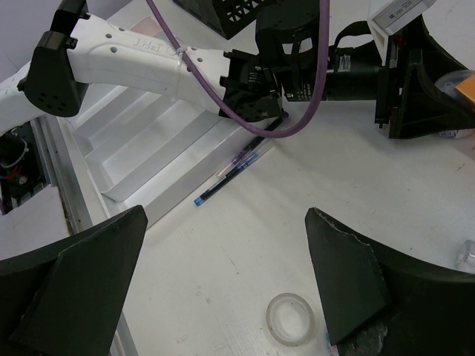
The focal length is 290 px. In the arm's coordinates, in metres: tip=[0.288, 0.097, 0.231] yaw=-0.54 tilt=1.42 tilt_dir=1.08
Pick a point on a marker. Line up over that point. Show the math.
Marker: at (261, 150)
Going straight down, the gripper lands at: (286, 288)
Gap right in the picture ≈ -0.020 m
Gap up in the picture ≈ 0.191 m
Picture right, in the arm's axes = (cos(yaw), sin(yaw)) = (cos(-0.54), sin(-0.54)) = (0.858, -0.514)
Picture up, in the arm's axes = (-sin(yaw), cos(yaw)) = (0.514, 0.858)
Move = gap right × picture right + gap up × picture up = -0.020 × (0.858, -0.514) + 0.191 × (0.514, 0.858) = (0.081, 0.174) m
New position = tip + move = (0.288, 0.097) + (0.081, 0.174) = (0.369, 0.271) m
Distance to move = √(0.081² + 0.174²) = 0.192 m
Lined up before moving (within 0.02 m)? 0.192 ≥ 0.02, so no
